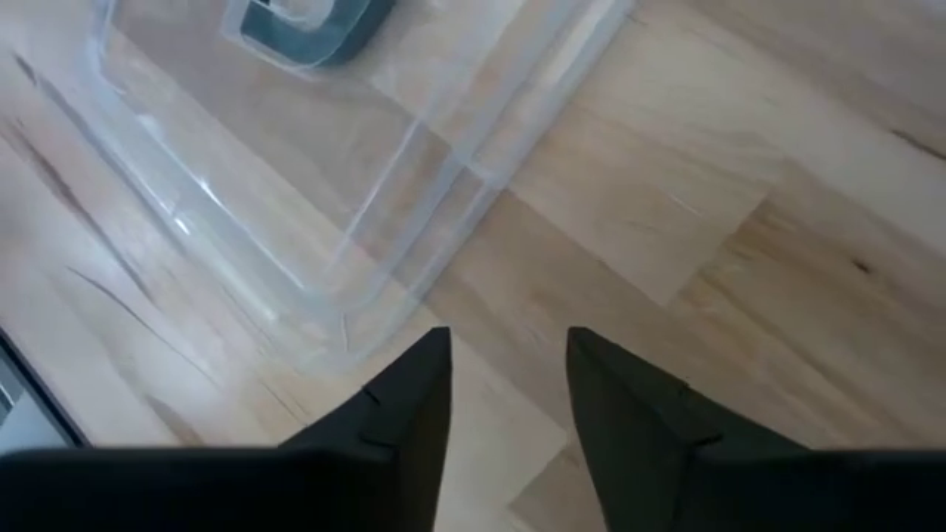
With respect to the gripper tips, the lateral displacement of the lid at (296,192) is 2.8 in to the left.
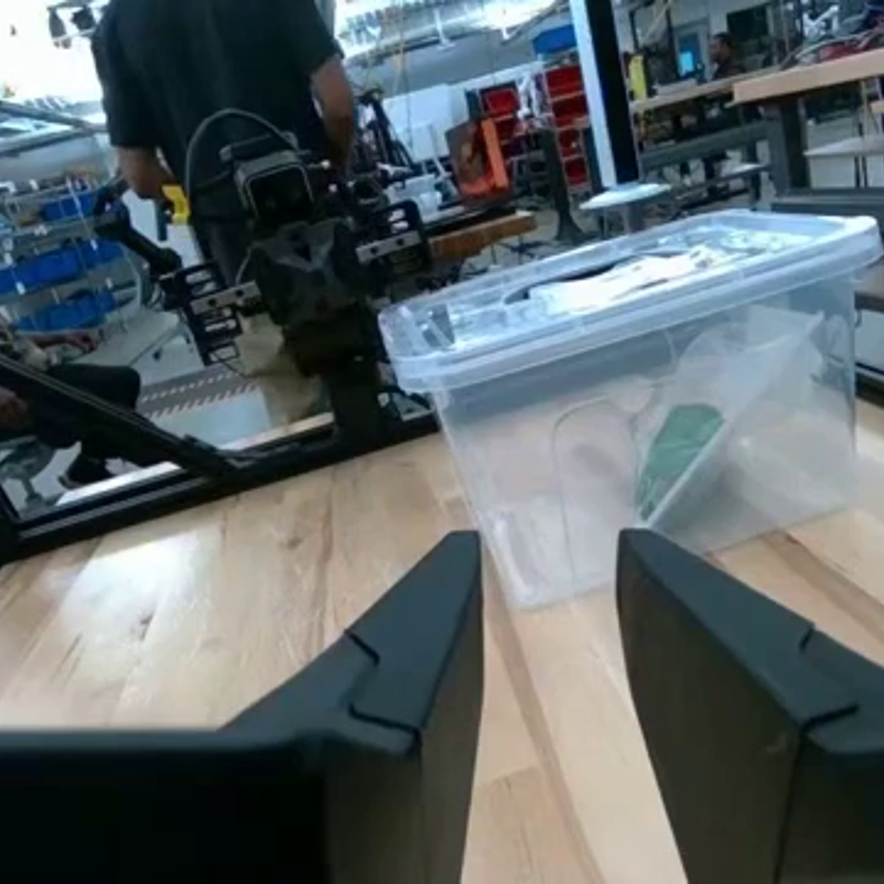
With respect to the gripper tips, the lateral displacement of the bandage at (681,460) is 4.2 in to the right.
